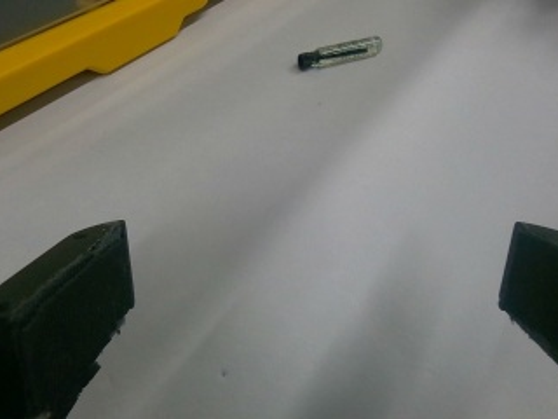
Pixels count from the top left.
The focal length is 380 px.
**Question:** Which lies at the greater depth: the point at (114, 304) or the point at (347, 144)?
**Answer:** point at (347, 144)

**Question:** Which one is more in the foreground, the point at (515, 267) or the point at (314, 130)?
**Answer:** point at (515, 267)

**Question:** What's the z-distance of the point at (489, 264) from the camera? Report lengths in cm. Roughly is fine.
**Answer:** 15

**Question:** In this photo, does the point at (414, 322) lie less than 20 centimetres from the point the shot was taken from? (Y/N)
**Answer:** Y

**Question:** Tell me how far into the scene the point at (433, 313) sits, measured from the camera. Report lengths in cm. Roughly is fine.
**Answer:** 14

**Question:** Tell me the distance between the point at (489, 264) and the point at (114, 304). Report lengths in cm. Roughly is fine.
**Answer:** 14

